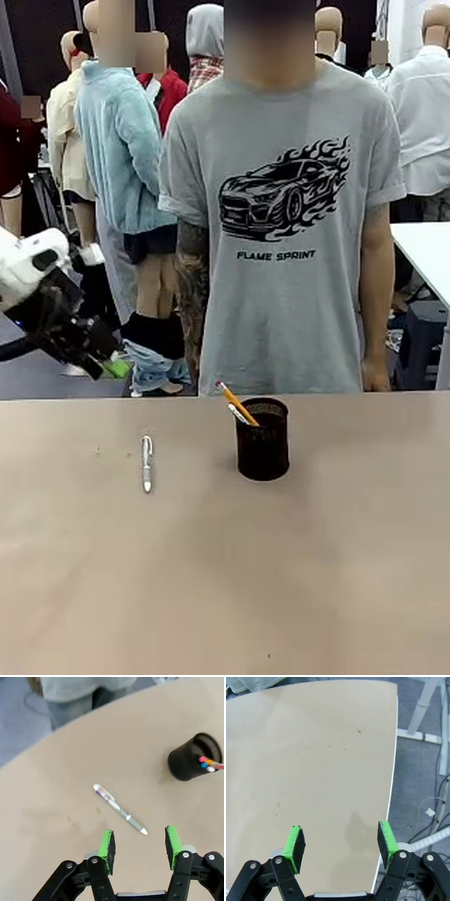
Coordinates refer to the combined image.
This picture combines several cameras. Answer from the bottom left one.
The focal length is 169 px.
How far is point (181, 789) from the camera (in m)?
0.378
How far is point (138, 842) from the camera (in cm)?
33.4
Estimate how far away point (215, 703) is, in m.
0.468
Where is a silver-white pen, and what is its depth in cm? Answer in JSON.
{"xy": [119, 809], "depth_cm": 32.3}
